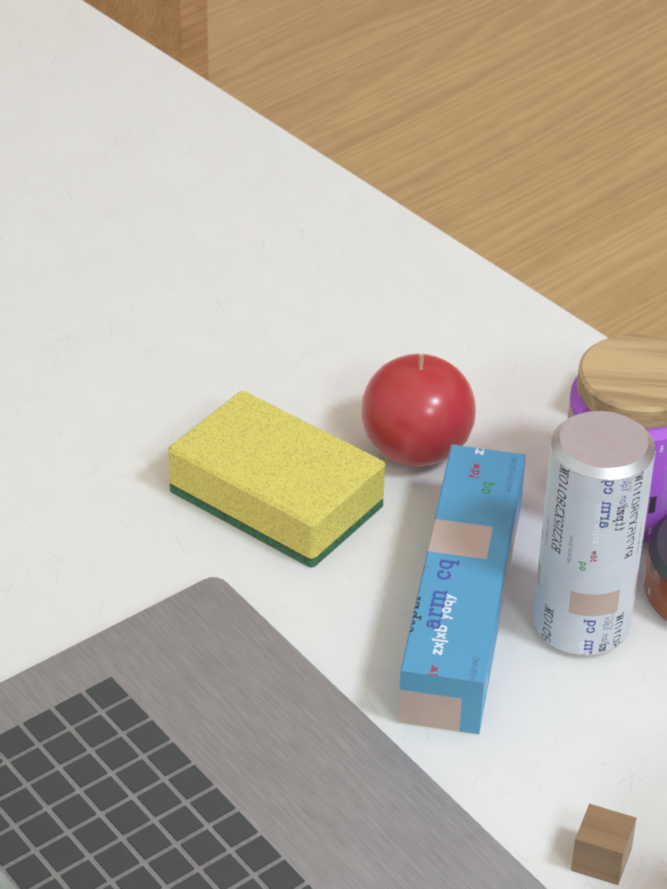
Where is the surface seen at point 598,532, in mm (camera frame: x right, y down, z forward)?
(136, 45, 1179)

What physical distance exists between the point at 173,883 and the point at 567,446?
0.293 meters

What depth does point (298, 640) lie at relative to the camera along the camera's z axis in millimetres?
1248

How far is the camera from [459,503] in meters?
1.274

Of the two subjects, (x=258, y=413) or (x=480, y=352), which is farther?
(x=480, y=352)

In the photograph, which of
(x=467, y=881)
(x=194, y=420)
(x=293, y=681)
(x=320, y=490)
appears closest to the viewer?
(x=467, y=881)

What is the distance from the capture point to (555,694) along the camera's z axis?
1.221m

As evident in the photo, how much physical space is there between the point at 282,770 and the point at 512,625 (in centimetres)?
17.1

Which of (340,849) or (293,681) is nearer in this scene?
(340,849)

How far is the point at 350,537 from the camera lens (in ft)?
4.300

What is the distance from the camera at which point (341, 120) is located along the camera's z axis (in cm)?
306.9

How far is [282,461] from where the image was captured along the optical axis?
130.7 cm

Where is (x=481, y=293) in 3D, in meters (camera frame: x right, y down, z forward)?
(0.096, -0.097, 1.488)

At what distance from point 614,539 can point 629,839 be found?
15.7 cm

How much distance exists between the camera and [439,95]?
3121mm

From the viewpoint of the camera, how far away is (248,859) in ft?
3.663

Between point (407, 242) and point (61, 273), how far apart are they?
0.754 ft
